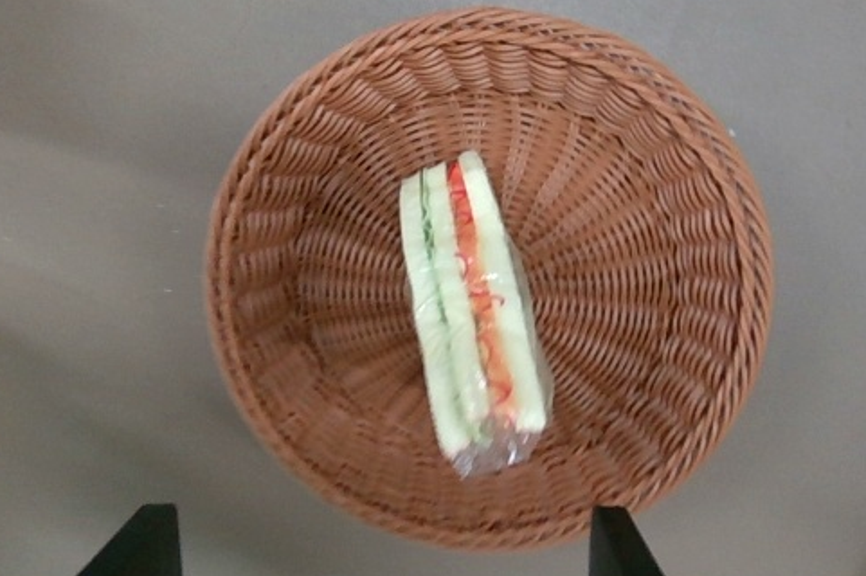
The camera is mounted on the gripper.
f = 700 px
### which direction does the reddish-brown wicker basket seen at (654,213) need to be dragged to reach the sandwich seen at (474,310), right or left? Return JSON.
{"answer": "left"}

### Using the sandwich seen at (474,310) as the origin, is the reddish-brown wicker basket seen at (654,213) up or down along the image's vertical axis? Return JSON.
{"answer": "up"}

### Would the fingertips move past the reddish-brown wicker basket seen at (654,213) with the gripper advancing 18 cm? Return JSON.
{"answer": false}

